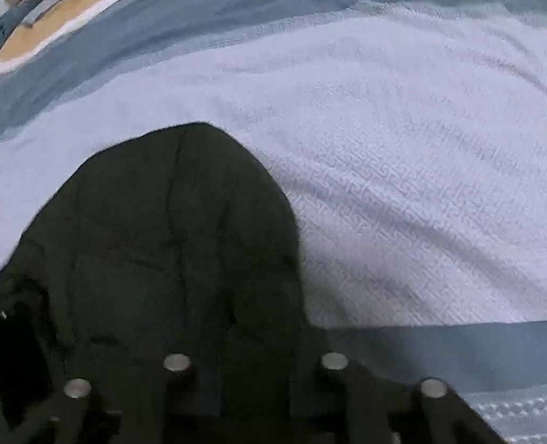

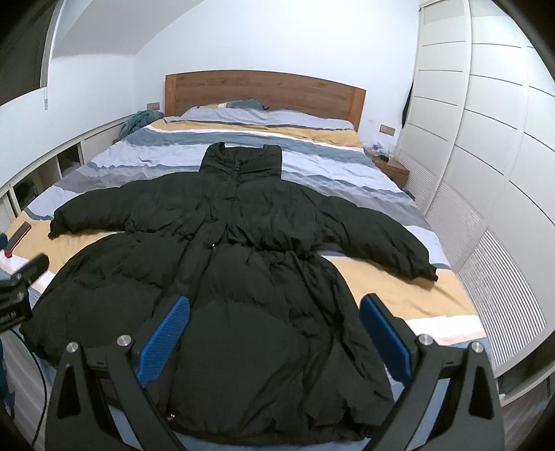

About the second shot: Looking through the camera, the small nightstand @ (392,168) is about 59.1 inches away.
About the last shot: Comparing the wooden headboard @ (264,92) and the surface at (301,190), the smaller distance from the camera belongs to the surface at (301,190).
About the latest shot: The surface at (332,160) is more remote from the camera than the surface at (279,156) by 12.6 inches.
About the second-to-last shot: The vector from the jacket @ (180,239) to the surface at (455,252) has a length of 6.5 inches.
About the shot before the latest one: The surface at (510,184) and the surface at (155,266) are 9.5 inches apart.
